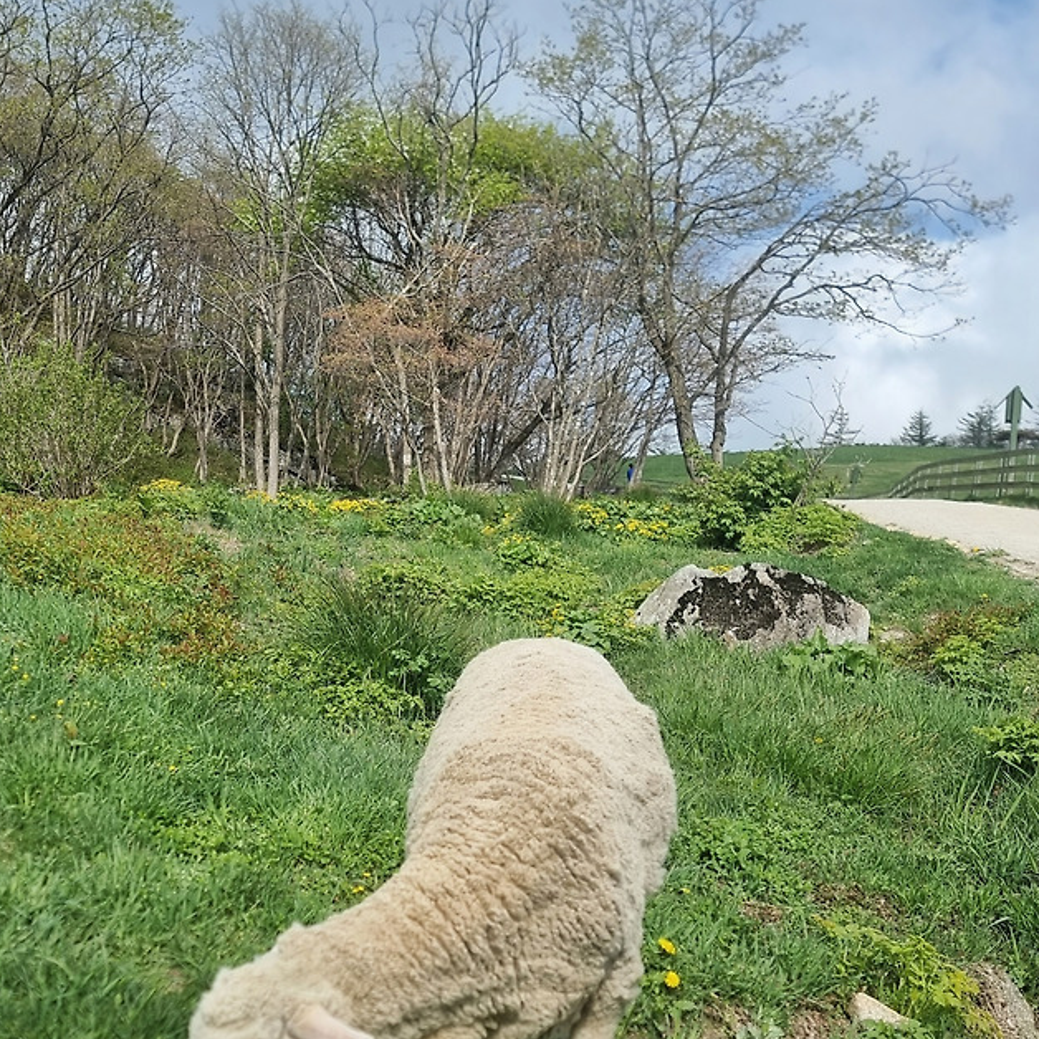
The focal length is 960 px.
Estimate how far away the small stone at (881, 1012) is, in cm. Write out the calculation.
Opposite edges: (850, 998), (904, 1026)
Actual size ≈ 24.8 cm
Apparent size = √((904 − 850)² + (1026 − 998)²) = 61 px
Distance from the camera = focal length × actual size / apparent size = 960 × 24.8 / 61 = 390.3 cm
